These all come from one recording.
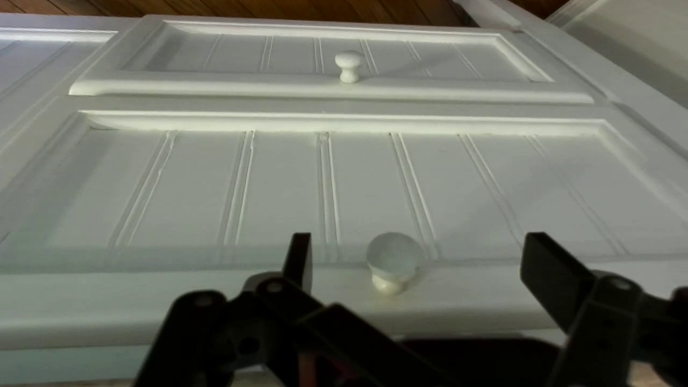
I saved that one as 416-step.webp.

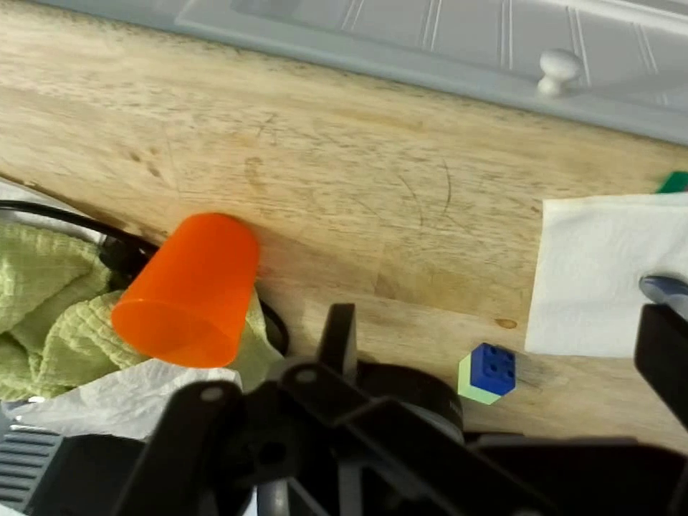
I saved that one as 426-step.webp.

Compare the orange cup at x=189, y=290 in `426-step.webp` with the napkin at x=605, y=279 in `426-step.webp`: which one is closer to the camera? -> orange cup
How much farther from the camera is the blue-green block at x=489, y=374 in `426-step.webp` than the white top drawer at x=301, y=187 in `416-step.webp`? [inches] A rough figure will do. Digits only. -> 7
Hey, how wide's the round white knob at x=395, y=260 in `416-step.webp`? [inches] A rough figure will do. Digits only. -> 1
